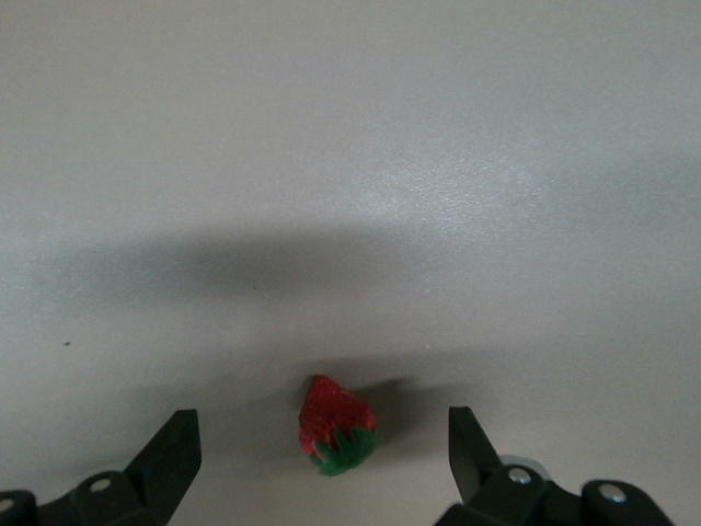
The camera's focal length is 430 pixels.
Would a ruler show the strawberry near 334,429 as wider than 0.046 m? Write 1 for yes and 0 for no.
0
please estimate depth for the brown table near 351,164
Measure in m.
About 0.183 m.
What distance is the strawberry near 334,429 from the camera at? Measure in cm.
Its depth is about 16.7 cm.
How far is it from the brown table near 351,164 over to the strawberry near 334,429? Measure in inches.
Straight line: 4.3 in.
